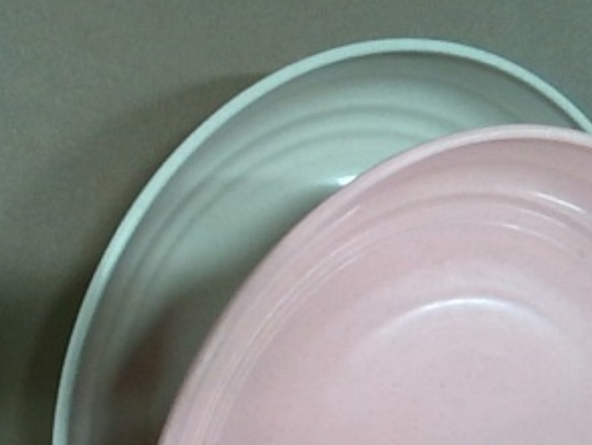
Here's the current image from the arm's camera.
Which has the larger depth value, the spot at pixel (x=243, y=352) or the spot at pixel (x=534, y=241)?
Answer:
I think the spot at pixel (x=534, y=241).
